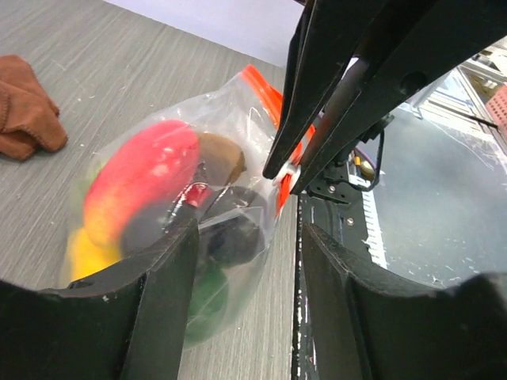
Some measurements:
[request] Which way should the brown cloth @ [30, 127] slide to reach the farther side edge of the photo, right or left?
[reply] right
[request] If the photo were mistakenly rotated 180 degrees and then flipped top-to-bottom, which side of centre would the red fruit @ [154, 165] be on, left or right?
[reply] right
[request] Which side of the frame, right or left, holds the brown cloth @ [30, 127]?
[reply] left
